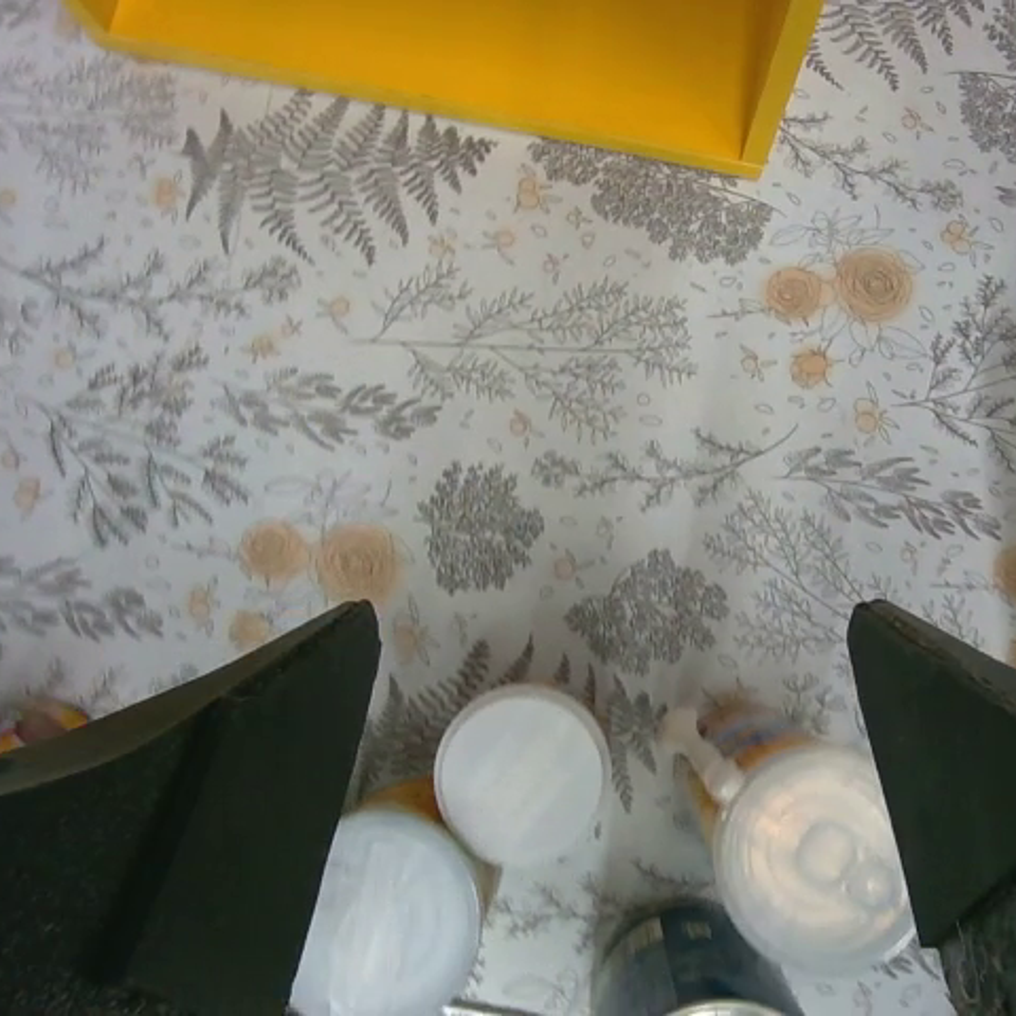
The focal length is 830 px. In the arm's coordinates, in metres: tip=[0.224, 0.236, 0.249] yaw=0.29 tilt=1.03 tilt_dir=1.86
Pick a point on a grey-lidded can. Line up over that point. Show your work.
Grey-lidded can: at (676, 962)
Spot straight below the gripper: (615, 639)
Offset right in the picture ≈ 0.022 m
Offset up in the picture ≈ -0.118 m
Picture right, in the arm's axes = (cos(yaw), sin(yaw)) = (cos(0.29), sin(0.29)) = (0.958, 0.286)
Picture up, in the arm's axes = (-sin(yaw), cos(yaw)) = (-0.286, 0.958)
Move = offset right × picture right + offset up × picture up = 0.022 × (0.958, 0.286) + (-0.118) × (-0.286, 0.958) = (0.055, -0.107) m
Goal = tip + move = (0.224, 0.236) + (0.055, -0.107) = (0.279, 0.129) m
Distance to move = √(0.055² + (-0.107)²) = 0.120 m
Lined up before moving (within 0.02 m)? 0.120 ≥ 0.02, so no
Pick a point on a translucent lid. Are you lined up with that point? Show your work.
Translucent lid: at (807, 856)
Spot straight below the gripper: (615, 639)
Offset right in the picture ≈ 0.056 m
Offset up in the picture ≈ -0.065 m
Picture right, in the arm's axes = (cos(yaw), sin(yaw)) = (cos(0.29), sin(0.29)) = (0.958, 0.286)
Picture up, in the arm's axes = (-sin(yaw), cos(yaw)) = (-0.286, 0.958)
Move = offset right × picture right + offset up × picture up = 0.056 × (0.958, 0.286) + (-0.065) × (-0.286, 0.958) = (0.072, -0.046) m
Goal = tip + move = (0.224, 0.236) + (0.072, -0.046) = (0.296, 0.190) m
Distance to move = √(0.072² + (-0.046)²) = 0.085 m
Lined up (within 0.02 m)? 0.085 ≥ 0.02, so no
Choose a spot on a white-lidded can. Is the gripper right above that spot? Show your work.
White-lidded can: at (523, 763)
Spot straight below the gripper: (615, 639)
Offset right in the picture ≈ -0.034 m
Offset up in the picture ≈ -0.046 m
Picture right, in the arm's axes = (cos(yaw), sin(yaw)) = (cos(0.29), sin(0.29)) = (0.958, 0.286)
Picture up, in the arm's axes = (-sin(yaw), cos(yaw)) = (-0.286, 0.958)
Move = offset right × picture right + offset up × picture up = -0.034 × (0.958, 0.286) + (-0.046) × (-0.286, 0.958) = (-0.019, -0.054) m
Goal = tip + move = (0.224, 0.236) + (-0.019, -0.054) = (0.205, 0.182) m
Distance to move = √((-0.019)² + (-0.054)²) = 0.057 m
Lined up (within 0.02 m)? 0.057 ≥ 0.02, so no
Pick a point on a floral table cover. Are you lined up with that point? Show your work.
Floral table cover: at (288, 354)
Spot straight below the gripper: (615, 639)
Offset right in the picture ≈ -0.160 m
Offset up in the picture ≈ 0.136 m
Picture right, in the arm's axes = (cos(yaw), sin(yaw)) = (cos(0.29), sin(0.29)) = (0.958, 0.286)
Picture up, in the arm's axes = (-sin(yaw), cos(yaw)) = (-0.286, 0.958)
Move = offset right × picture right + offset up × picture up = -0.160 × (0.958, 0.286) + 0.136 × (-0.286, 0.958) = (-0.192, 0.085) m
Goal = tip + move = (0.224, 0.236) + (-0.192, 0.085) = (0.032, 0.321) m
Distance to move = √((-0.192)² + 0.085²) = 0.210 m
Lined up (within 0.02 m)? 0.210 ≥ 0.02, so no
